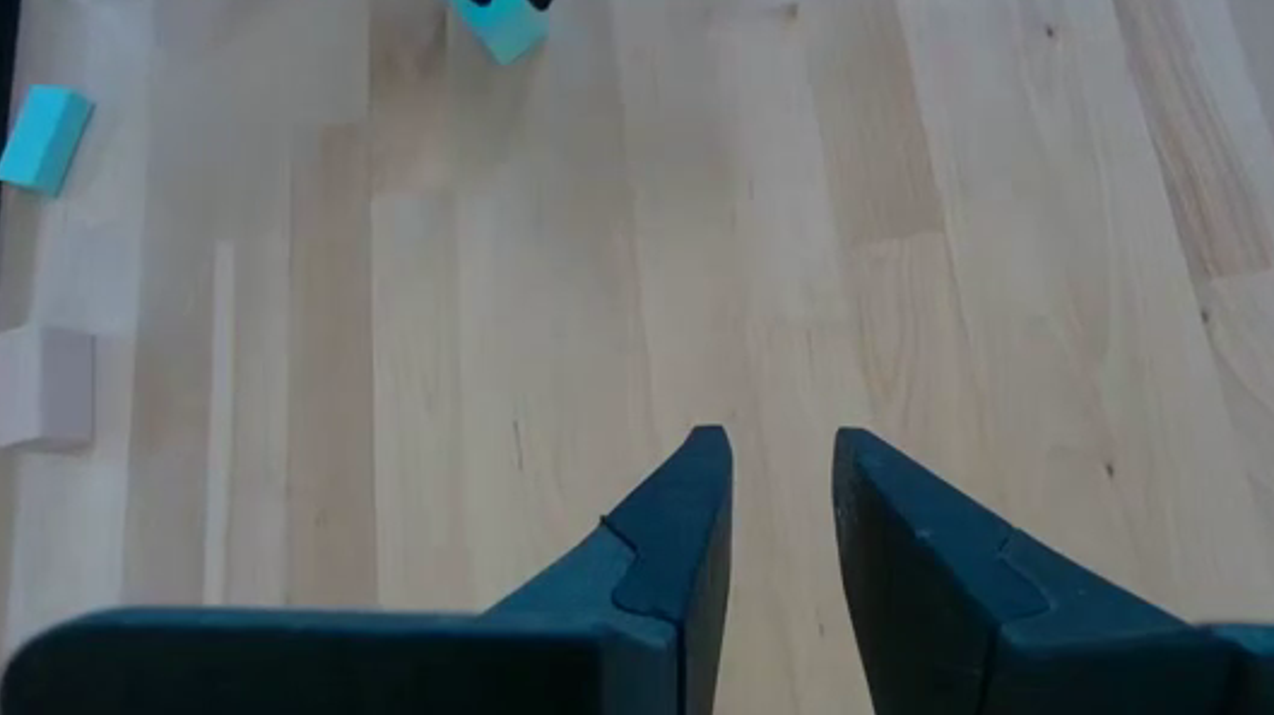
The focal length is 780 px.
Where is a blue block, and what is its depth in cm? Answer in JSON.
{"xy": [54, 119], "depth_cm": 44.0}
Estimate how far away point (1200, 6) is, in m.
0.350
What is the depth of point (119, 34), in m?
0.466
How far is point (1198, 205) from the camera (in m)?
0.329
